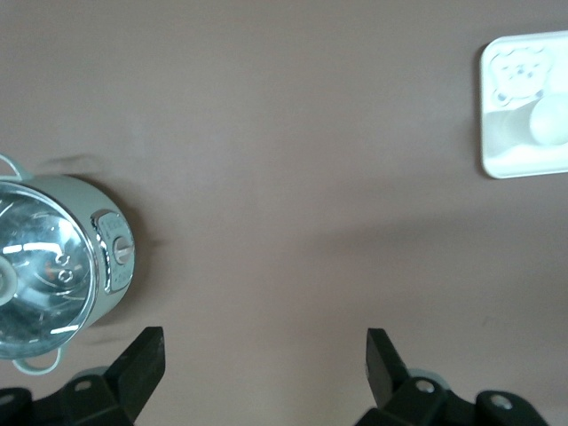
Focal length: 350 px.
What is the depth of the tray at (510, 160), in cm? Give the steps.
Actual span ≈ 22.5 cm
Edge pixels: (524, 35), (524, 176)
Span in the image = 176 - 35 = 141 px
Distance = focal length · actual span / span in the image = 350 · 22.5 / 141 = 55.9 cm
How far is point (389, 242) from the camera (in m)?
0.590
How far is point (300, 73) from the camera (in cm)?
55.0
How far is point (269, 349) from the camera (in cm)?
61.1
